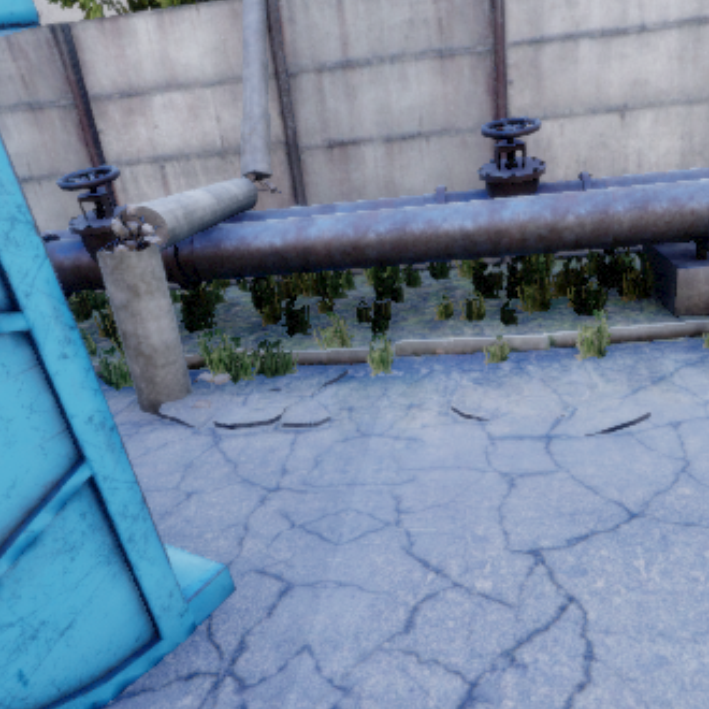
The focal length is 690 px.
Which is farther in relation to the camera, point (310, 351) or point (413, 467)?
point (310, 351)

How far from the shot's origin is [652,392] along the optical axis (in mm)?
5359

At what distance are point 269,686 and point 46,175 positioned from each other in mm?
9706

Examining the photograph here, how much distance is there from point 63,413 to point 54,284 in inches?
19.7

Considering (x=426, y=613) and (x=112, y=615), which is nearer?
(x=112, y=615)

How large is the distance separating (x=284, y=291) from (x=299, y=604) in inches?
258

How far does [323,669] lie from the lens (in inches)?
119

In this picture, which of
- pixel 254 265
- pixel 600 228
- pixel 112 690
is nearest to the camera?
pixel 112 690

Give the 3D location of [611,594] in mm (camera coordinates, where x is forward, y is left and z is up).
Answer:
(3226, -1267, -1185)

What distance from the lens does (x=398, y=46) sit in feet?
30.9

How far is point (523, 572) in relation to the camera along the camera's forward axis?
3472mm

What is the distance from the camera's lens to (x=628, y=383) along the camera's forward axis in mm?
5575

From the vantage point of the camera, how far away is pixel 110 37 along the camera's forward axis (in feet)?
32.8

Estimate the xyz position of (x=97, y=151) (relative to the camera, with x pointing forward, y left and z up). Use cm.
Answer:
(1041, 366, 285)

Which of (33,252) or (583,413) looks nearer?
(33,252)

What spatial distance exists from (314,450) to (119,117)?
7.24 metres

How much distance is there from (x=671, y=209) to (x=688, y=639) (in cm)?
487

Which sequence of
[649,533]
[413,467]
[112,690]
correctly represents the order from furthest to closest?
[413,467]
[649,533]
[112,690]

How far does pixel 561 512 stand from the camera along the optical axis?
155 inches

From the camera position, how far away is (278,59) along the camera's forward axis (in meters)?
9.66

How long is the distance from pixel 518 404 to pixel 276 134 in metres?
6.28

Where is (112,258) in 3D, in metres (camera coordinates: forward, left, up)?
(5.85, 1.97, 0.75)

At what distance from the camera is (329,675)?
297cm
